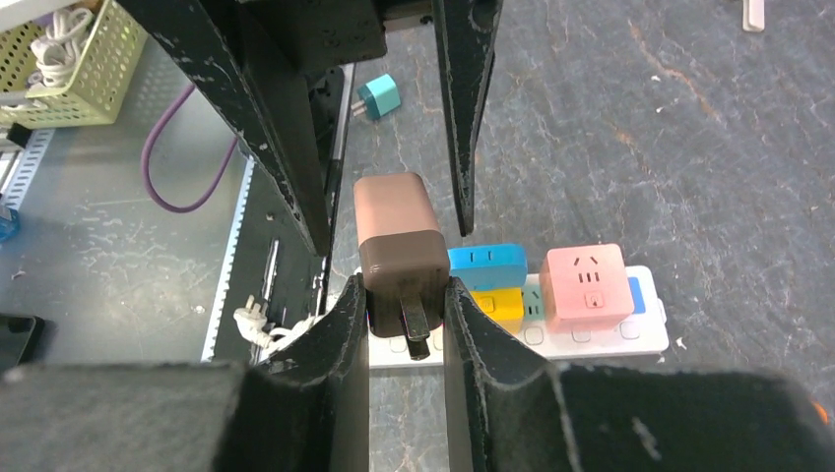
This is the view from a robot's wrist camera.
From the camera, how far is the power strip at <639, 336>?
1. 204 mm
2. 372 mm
2. 372 mm
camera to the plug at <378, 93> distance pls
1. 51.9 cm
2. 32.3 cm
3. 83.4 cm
1. 51.9 cm
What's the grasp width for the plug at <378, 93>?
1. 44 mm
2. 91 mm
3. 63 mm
1. 44 mm
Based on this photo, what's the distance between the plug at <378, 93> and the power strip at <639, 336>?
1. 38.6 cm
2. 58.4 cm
1. 38.6 cm
